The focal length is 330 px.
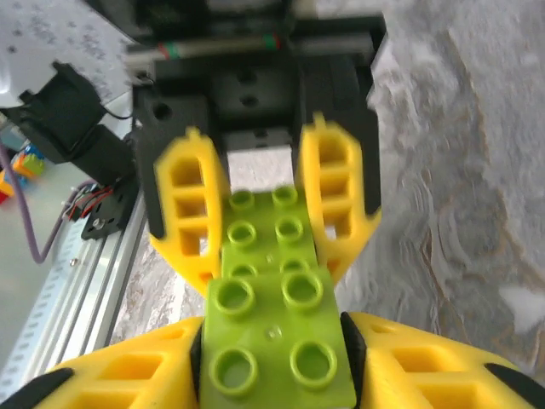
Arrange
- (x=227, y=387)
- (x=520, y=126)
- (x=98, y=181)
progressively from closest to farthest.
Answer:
(x=227, y=387) < (x=520, y=126) < (x=98, y=181)

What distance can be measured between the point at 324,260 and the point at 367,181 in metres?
0.031

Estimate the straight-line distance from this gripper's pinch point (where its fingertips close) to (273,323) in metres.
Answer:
0.014

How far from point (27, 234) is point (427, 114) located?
0.409 metres

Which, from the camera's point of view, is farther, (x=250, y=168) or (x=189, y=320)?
(x=250, y=168)

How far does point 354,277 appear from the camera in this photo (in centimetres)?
20.3

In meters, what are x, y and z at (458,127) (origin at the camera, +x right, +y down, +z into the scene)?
(0.128, -0.054, 0.229)

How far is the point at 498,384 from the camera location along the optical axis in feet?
0.184

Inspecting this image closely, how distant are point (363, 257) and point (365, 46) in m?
0.128

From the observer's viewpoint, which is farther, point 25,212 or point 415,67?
point 25,212

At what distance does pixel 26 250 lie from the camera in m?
0.474

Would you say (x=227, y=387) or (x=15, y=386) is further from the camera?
(x=15, y=386)

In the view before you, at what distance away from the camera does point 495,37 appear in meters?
0.260

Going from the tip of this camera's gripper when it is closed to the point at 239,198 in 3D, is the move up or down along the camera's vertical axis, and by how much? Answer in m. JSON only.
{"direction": "up", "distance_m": 0.038}

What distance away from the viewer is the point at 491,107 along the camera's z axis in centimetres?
22.4

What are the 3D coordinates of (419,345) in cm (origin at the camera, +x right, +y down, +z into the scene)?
(3.1, 3.0, 7.1)

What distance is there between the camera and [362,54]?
0.408 ft

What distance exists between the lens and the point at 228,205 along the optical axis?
12.4 cm

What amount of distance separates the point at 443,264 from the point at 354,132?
0.111 meters

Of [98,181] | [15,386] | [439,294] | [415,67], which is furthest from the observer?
[98,181]

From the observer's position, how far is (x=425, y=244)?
193 mm

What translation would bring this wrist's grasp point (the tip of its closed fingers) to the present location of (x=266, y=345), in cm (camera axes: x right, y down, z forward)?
(-0.3, -0.2, -1.6)

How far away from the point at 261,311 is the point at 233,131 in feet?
0.307

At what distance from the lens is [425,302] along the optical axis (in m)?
0.175

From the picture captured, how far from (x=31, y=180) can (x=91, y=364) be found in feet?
2.475

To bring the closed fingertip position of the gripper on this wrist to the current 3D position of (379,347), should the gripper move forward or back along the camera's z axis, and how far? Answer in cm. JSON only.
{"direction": "back", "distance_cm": 2.4}

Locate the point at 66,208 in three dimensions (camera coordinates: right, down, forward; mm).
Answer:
(-298, 5, 476)
